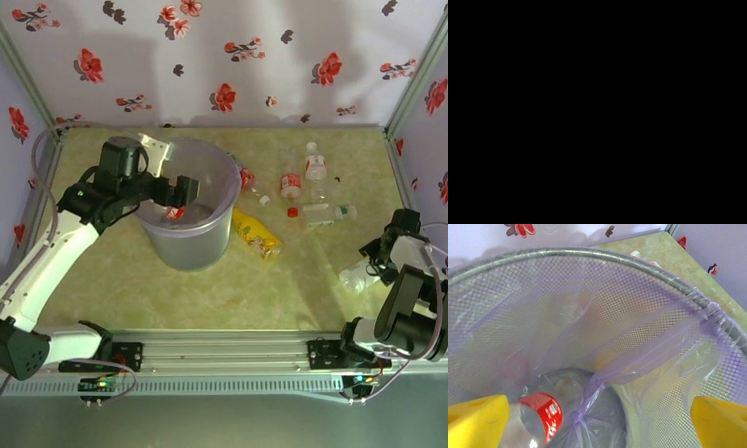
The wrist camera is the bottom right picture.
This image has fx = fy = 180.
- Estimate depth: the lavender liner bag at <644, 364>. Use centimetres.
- Roughly 23.6 cm.
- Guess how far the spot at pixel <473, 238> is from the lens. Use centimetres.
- I'd estimate 41.9 cm.
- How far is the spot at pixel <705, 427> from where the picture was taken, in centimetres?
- It's about 8.1 cm away.
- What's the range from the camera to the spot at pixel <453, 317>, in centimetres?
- That's 12.8 cm.
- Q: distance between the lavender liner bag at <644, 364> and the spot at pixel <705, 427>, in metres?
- It comes to 0.156 m.
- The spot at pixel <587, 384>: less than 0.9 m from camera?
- Yes
